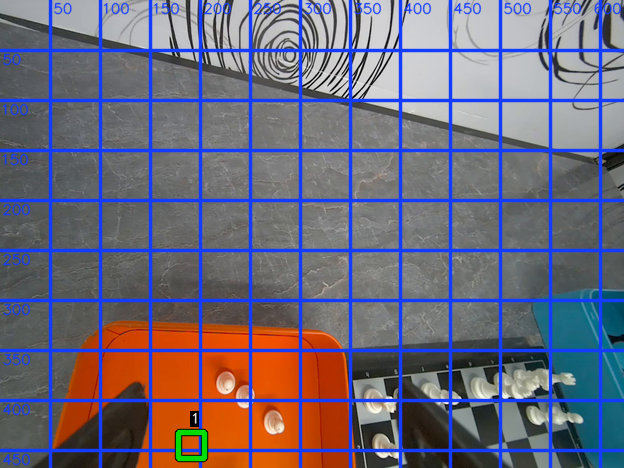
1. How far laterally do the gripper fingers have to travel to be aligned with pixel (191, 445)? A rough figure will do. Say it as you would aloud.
left six centimetres
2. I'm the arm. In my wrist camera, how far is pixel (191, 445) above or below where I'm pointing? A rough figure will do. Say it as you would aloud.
down thirteen centimetres
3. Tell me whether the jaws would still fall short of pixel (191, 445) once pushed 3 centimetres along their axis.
yes
